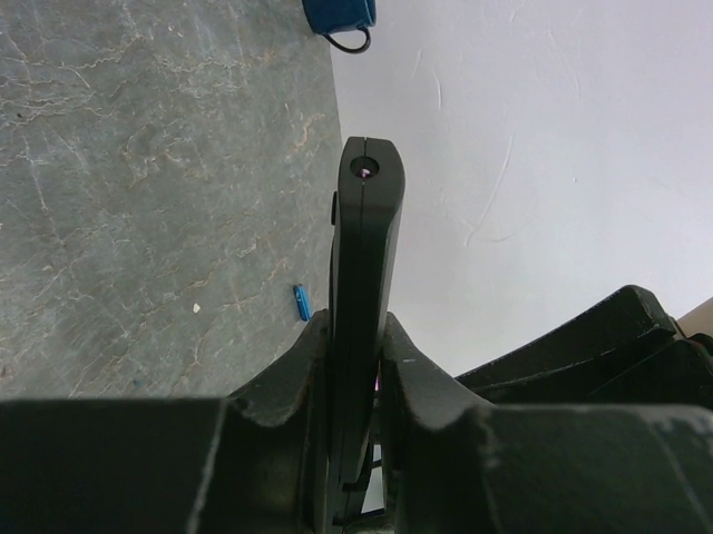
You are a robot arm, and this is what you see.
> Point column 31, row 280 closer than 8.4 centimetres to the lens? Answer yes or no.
No.
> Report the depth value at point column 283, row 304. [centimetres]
Roughly 44.3 centimetres from the viewpoint.
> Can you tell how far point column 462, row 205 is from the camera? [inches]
Close to 29.2 inches.
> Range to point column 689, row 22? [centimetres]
It's roughly 62.9 centimetres from the lens.
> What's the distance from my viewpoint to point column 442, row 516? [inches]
Its depth is about 2.0 inches.
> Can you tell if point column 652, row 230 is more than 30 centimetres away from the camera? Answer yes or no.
Yes.
